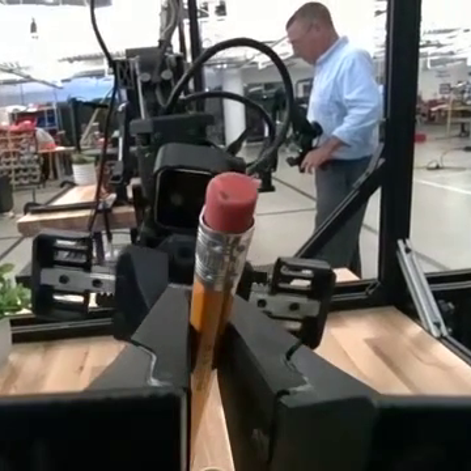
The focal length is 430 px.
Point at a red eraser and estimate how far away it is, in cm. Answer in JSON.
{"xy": [232, 187], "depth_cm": 7.2}
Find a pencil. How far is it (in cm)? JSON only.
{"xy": [226, 221], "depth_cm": 7.3}
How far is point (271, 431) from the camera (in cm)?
6.1
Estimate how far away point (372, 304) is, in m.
0.679
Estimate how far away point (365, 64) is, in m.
1.598
